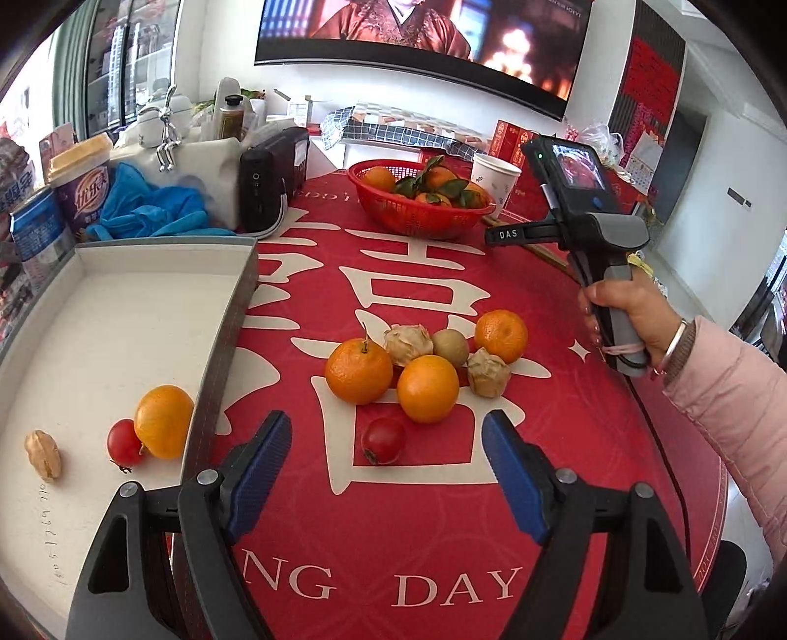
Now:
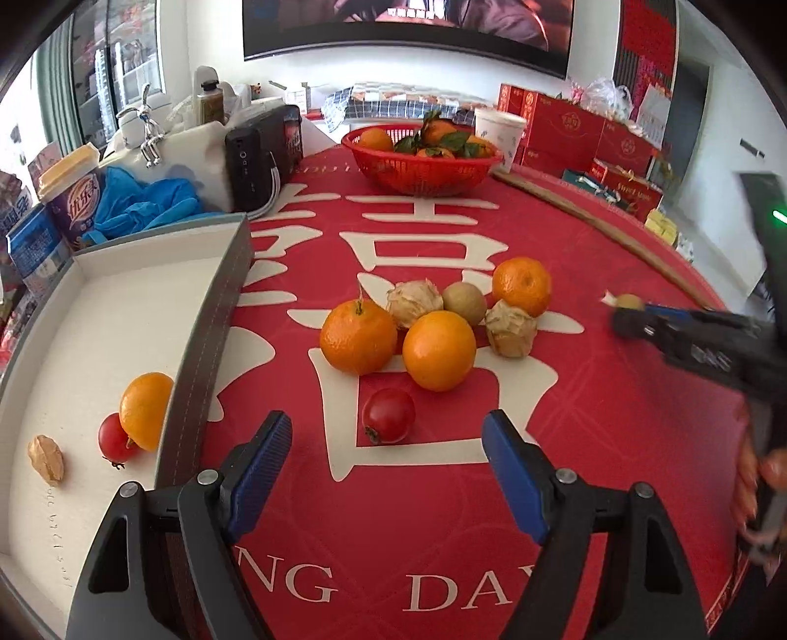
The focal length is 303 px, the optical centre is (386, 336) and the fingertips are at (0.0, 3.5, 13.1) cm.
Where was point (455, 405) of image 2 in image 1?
[439, 435]
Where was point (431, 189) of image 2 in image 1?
[425, 232]
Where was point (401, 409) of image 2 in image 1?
[394, 436]
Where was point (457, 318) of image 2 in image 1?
[445, 363]
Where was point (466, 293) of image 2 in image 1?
[453, 339]
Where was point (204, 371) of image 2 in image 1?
[217, 389]
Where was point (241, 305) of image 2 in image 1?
[246, 327]
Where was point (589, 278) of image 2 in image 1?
[560, 328]
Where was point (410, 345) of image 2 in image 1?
[405, 383]
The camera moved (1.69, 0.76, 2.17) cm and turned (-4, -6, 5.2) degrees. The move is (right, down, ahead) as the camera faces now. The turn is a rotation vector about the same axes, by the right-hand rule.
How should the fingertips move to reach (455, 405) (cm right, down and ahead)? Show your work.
Match in image 1: (439, 435)
Lens distortion: small
With the camera's turn undone = (439, 435) rotated by (4, 6, -5.2) degrees = (479, 408)
Shift in x = 479 - 455 = 24 px
Pixels from centre = 479 - 386 = 93 px
Depth = (focal length × move right - pixels from centre × move ahead) / shift = (303 × 1.69 - 93 × 2.17) / 24 = (512.07 - 201.81) / 24 = 310.26 / 24 = 12.9 cm
Right of the camera ≈ 3.1 cm
Down from the camera ≈ 3.0 cm
From the fingertips = (right, down, depth) - fingertips = (3.1, 3.0, 12.9) - (0.0, 3.5, 13.1) = (3.1, -0.5, -0.2) cm
Would closing now pinch that exact spot? maybe
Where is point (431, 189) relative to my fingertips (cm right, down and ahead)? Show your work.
Match in image 1: (425, 232)
Lens distortion: too large to triangulate
Depth by eye ≈ 25.8 cm
Right of the camera ≈ 4.2 cm
Down from the camera ≈ -13.8 cm
From the fingertips = (right, down, depth) - fingertips = (4.2, -13.8, 25.8) - (0.0, 3.5, 13.1) = (4.2, -17.3, 12.7) cm
Would closing now pinch that exact spot? no
